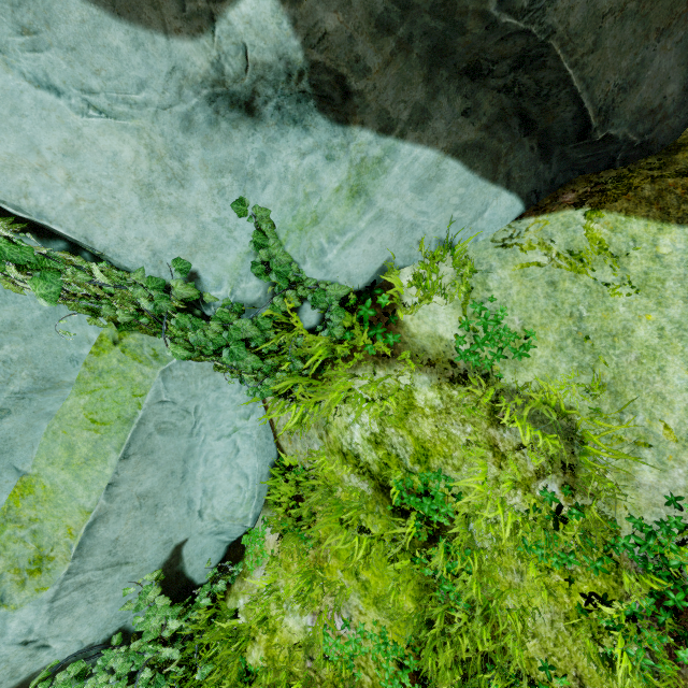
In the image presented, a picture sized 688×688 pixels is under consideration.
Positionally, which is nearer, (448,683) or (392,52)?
(392,52)

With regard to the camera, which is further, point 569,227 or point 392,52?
point 569,227

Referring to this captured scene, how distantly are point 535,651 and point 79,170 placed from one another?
470cm

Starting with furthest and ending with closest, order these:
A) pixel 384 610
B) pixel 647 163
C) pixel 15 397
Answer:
pixel 384 610
pixel 15 397
pixel 647 163

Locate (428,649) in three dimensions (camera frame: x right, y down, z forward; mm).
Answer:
(709, 2570, 2891)

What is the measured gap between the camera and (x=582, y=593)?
2508 mm

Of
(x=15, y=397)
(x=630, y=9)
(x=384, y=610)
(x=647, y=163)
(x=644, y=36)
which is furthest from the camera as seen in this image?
(x=384, y=610)

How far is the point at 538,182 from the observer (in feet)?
9.40

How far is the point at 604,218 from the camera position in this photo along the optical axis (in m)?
2.64

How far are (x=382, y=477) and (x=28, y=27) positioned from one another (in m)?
3.80

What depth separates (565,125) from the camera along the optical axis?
245 cm

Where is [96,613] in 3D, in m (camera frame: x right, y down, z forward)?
(-2.37, 2.57, 3.29)

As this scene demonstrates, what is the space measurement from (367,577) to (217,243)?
347cm

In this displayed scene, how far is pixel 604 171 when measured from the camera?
2.79m

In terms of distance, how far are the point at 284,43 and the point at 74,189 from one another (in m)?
1.55

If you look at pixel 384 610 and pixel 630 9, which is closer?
pixel 630 9

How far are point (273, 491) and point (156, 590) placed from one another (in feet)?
4.62

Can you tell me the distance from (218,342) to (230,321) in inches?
8.3

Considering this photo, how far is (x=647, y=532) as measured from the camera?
234cm

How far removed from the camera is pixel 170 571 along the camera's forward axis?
3.88 m

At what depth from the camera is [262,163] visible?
261 cm

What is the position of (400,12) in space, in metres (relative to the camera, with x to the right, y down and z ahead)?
(0.31, -1.84, 1.91)

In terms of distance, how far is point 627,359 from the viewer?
98.4 inches
